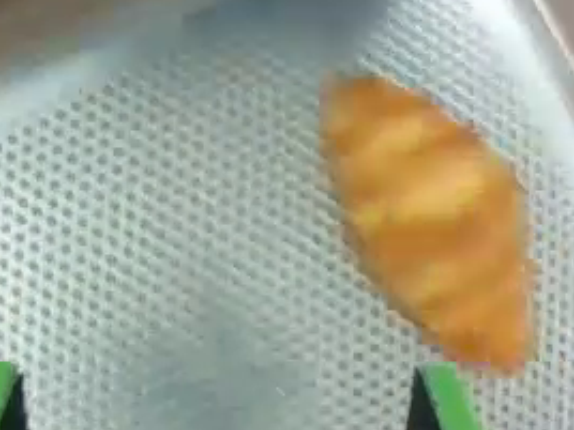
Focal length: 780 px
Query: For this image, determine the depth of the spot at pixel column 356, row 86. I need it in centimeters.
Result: The depth is 32.3 cm.
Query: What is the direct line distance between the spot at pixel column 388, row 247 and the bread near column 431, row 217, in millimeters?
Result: The distance is about 23 mm.
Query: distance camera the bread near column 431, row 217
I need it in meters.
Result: About 0.299 m from the camera.
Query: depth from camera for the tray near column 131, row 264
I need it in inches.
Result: It's 13.1 in away.
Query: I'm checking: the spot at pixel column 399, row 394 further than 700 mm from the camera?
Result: No
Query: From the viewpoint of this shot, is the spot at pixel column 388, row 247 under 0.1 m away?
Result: No
